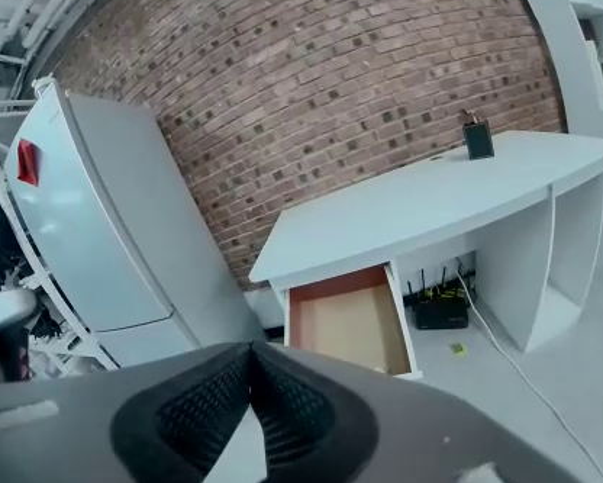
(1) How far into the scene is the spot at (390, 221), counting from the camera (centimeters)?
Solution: Approximately 56.0 centimeters.
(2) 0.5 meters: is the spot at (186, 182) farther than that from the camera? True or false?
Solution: True.
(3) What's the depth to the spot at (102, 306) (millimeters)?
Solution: Approximately 580 millimeters.
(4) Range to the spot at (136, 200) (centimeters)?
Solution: Approximately 59.3 centimeters.
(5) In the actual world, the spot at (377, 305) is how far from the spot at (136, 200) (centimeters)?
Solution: Approximately 83.5 centimeters.
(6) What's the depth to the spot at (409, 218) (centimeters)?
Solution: Approximately 53.6 centimeters.
